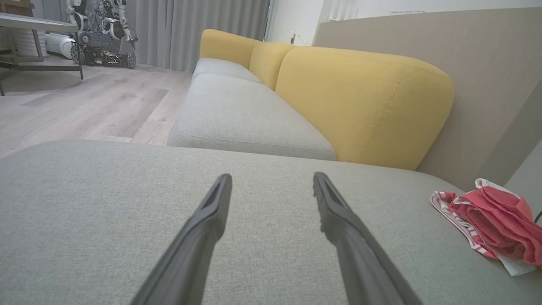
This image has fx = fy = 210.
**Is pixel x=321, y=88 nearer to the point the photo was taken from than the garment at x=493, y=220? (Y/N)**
N.

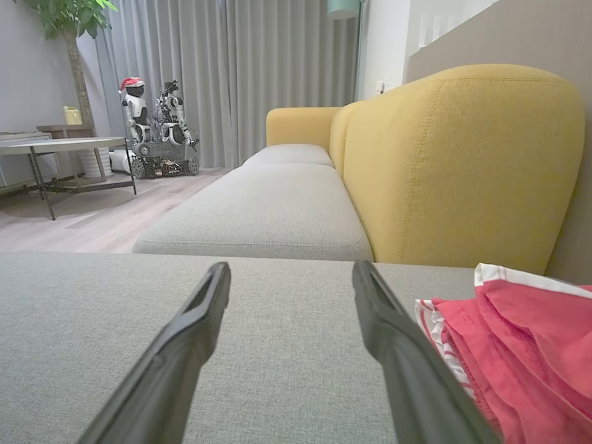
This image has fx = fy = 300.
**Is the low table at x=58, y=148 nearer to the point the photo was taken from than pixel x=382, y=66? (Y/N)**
Y.

